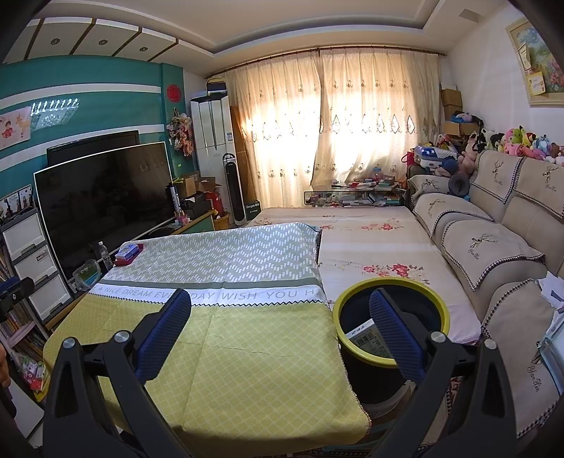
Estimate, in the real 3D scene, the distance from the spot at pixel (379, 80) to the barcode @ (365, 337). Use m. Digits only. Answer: 2.97
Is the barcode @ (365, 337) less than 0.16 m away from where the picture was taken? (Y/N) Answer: N.
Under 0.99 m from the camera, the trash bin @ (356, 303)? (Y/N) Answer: Y.
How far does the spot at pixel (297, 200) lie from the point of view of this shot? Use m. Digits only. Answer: 3.08
